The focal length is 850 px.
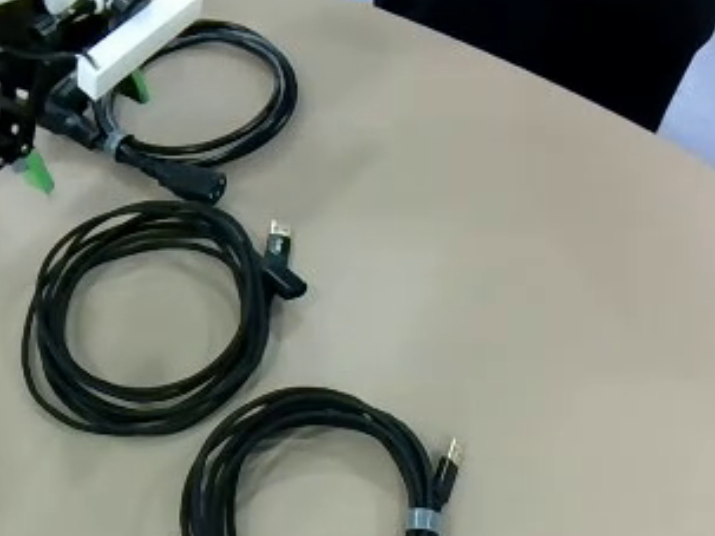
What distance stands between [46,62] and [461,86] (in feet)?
1.033

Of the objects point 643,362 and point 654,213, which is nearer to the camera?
point 643,362

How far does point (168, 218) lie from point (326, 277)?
0.108 m

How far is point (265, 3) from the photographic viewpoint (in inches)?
26.98

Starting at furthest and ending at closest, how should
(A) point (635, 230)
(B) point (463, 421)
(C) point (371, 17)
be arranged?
(C) point (371, 17) → (A) point (635, 230) → (B) point (463, 421)

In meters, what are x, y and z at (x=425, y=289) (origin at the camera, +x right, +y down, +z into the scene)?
(0.042, 0.012, 0.523)

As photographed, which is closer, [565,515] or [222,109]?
[565,515]

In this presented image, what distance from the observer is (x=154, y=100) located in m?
0.622

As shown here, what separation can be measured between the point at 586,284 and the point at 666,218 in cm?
8.6

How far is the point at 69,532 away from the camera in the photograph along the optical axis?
1.417 ft

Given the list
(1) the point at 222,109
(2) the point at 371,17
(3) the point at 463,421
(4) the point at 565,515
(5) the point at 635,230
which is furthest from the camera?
(2) the point at 371,17

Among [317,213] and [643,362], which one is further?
[317,213]

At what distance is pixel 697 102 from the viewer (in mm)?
1902

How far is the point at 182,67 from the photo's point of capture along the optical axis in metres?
0.642

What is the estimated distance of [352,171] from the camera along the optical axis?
0.578 metres

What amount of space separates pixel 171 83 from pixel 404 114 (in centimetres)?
17.7

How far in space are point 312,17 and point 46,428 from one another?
389mm

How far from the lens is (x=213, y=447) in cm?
45.6

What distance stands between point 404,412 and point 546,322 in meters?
0.106

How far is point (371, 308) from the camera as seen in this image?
515 millimetres

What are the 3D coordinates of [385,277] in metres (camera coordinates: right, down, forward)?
(0.018, 0.006, 0.528)

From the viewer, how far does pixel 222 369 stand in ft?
1.565

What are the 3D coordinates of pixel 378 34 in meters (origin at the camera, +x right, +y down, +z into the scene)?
(0.021, -0.184, 0.659)
